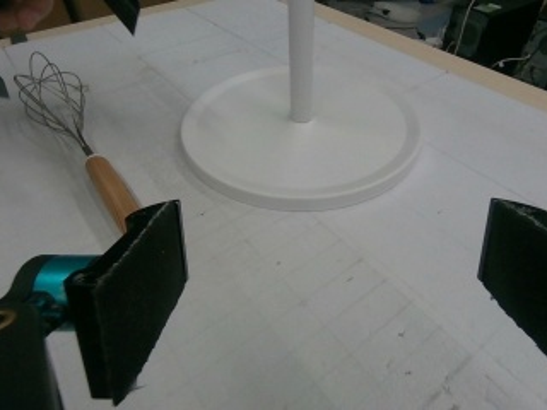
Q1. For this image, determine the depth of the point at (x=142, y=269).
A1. ~7.8 cm

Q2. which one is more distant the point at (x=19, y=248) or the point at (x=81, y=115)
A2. the point at (x=81, y=115)

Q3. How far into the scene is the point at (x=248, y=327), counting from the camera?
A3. ~20.1 cm

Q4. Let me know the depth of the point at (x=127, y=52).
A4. ~46.4 cm

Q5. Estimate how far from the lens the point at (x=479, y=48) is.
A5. ~149.1 cm

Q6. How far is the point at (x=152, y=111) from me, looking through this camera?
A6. ~36.3 cm

